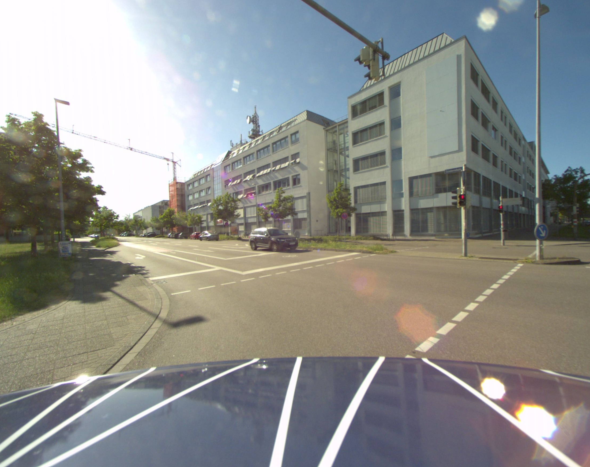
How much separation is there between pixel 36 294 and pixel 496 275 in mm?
13500

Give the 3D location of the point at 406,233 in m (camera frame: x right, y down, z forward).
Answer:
(12.45, 0.00, 26.88)

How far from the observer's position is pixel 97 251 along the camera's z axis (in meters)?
24.5

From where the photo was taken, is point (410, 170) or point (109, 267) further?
point (410, 170)

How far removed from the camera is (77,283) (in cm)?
871

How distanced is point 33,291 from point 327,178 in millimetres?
38187

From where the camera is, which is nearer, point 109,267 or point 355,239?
point 109,267

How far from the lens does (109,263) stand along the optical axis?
47.0 feet

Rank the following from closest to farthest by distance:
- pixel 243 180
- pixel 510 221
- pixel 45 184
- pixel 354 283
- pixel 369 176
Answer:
pixel 354 283 < pixel 45 184 < pixel 369 176 < pixel 510 221 < pixel 243 180

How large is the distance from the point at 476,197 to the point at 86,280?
103 ft

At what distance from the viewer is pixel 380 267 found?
9756 millimetres

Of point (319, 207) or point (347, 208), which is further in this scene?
point (319, 207)

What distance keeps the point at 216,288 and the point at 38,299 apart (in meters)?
4.49

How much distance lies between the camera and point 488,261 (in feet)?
33.7

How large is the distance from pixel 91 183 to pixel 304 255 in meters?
17.4

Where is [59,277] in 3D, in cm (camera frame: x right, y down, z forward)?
(-851, 158, 898)

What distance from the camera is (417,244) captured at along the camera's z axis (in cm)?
2038

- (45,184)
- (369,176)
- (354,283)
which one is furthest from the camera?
(369,176)

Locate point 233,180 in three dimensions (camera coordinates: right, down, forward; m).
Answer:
(-14.47, -12.55, 57.89)

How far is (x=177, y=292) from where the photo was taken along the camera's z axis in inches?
294

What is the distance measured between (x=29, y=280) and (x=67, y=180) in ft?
38.6

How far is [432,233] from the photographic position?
2507 centimetres

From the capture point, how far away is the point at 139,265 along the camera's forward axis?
13.9 metres
